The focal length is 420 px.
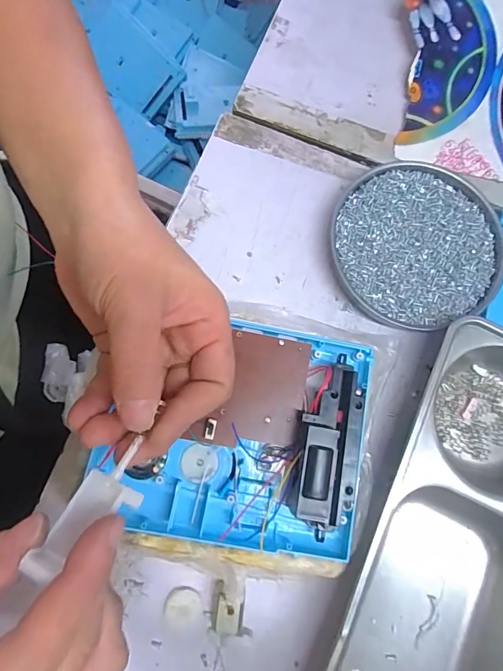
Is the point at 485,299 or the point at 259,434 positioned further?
the point at 485,299

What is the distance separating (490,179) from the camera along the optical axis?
34.4cm

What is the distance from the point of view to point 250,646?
11.23 inches

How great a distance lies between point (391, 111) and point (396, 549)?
0.35 m

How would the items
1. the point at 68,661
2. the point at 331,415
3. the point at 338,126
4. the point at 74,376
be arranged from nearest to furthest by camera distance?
the point at 68,661, the point at 331,415, the point at 74,376, the point at 338,126

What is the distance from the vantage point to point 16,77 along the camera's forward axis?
24.3 centimetres

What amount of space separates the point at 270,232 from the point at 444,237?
14.1 centimetres

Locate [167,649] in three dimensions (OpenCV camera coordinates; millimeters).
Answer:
(-52, 197, 283)

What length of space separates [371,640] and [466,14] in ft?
1.65

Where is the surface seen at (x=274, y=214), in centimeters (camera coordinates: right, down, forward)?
(1.9, -10.1, 34.1)

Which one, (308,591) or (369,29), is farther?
(369,29)

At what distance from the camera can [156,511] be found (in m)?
0.26

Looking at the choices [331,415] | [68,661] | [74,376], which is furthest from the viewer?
[74,376]

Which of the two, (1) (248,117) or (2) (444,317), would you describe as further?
(1) (248,117)

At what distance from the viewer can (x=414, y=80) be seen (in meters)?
0.35

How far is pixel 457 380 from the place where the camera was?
1.030 ft

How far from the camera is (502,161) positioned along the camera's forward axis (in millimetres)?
344

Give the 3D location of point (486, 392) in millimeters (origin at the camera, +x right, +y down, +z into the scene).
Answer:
(178, 42, 314)

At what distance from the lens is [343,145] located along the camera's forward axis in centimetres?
35.0

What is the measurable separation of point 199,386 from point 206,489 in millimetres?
93

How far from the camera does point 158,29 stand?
771 mm

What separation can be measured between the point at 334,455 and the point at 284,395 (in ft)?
0.17

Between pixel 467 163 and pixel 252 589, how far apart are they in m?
0.37
